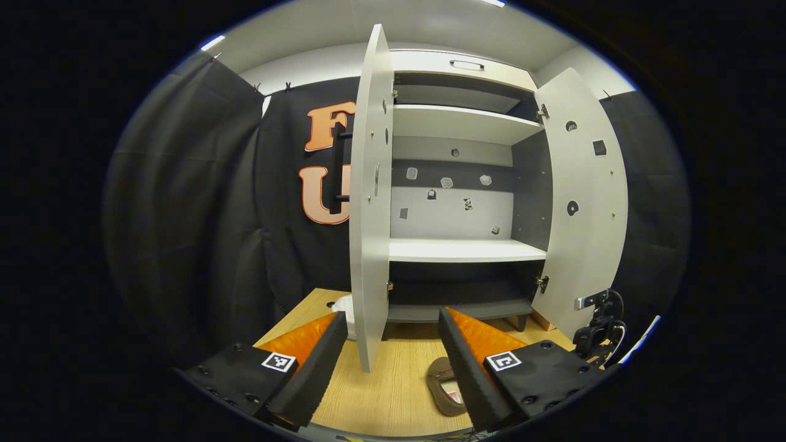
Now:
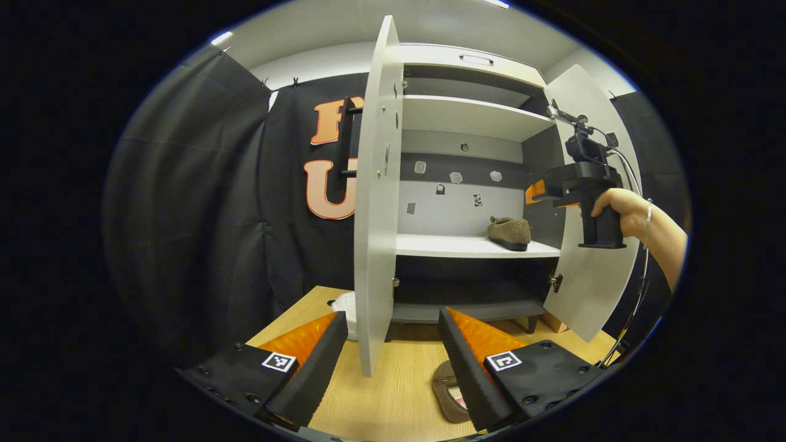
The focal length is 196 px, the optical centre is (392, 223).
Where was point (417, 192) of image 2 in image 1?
[409, 198]
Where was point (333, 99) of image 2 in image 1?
[325, 105]
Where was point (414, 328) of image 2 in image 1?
[409, 327]
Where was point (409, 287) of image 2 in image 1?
[404, 289]
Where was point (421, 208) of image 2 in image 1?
[413, 213]
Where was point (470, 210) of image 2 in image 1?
[461, 214]
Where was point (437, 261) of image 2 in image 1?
[430, 264]
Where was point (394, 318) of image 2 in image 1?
[390, 318]
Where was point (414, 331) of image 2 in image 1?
[410, 330]
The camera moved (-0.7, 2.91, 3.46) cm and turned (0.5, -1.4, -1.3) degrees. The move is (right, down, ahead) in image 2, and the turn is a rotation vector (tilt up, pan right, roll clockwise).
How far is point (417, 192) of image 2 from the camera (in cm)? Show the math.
In image 1: (409, 198)
Lens distortion: small
Without the rotation = (409, 198) rotated by (-0.5, 1.4, 1.3) degrees = (414, 200)
Parallax in y = 200 - 192 = 8 px, too small to triangulate
Estimated depth ≈ 76.5 cm
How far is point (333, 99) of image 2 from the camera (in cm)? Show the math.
In image 1: (325, 105)
Lens distortion: too large to triangulate
Estimated depth ≈ 84.6 cm
